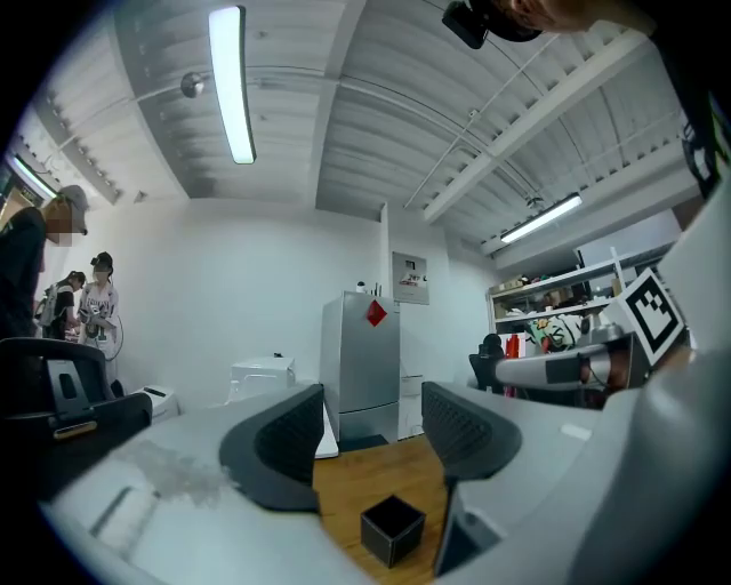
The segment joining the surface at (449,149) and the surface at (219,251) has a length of eight feet.
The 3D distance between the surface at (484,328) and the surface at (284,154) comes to eleven feet.
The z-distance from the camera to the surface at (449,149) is four feet.
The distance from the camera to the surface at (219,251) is five feet.
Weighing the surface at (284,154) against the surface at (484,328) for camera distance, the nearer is the surface at (284,154).
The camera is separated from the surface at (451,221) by eight feet.
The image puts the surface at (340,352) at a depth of four feet.
